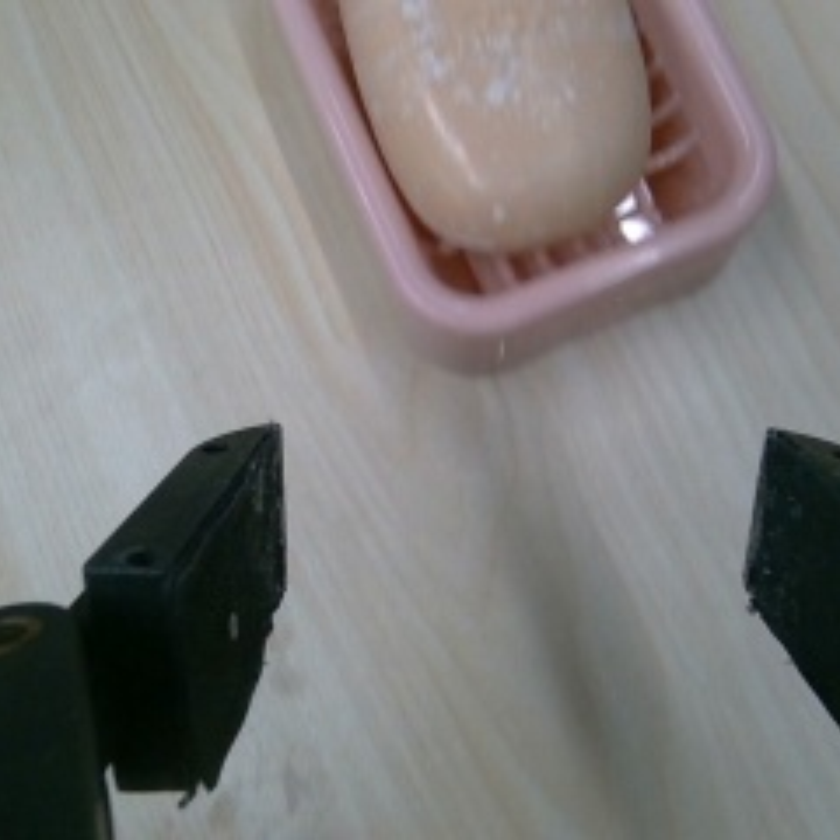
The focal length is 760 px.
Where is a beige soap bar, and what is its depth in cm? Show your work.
Pixel: (498, 78)
Edge pixels: (372, 126), (649, 126)
Span in the image = 649 − 372 = 277 px
True span ≈ 5.4 cm
Depth = focal length × true span / span in the image = 760 × 5.4 / 277 = 14.8 cm
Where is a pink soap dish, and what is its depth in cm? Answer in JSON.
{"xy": [491, 306], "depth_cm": 14.7}
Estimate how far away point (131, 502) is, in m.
0.181
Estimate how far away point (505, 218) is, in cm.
14.6
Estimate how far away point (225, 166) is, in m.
0.191
